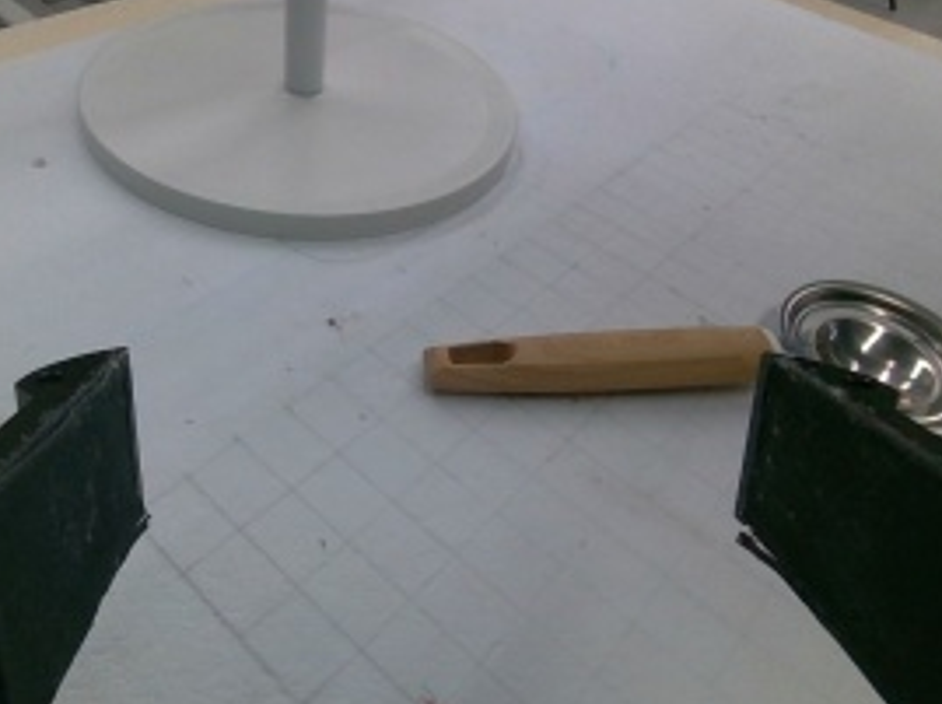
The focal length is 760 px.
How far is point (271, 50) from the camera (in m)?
0.39
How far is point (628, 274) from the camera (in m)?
0.31
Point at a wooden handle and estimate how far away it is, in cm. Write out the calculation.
Location: (681, 359)
Edges: (597, 335), (600, 391)
Size in pixels = sqrt((600 - 597)**2 + (391 - 335)**2) = 56 px
Real size ~ 1.9 cm
Distance from the camera = focal length * real size / size in pixels = 760 * 1.9 / 56 = 25.8 cm
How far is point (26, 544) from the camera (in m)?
0.07
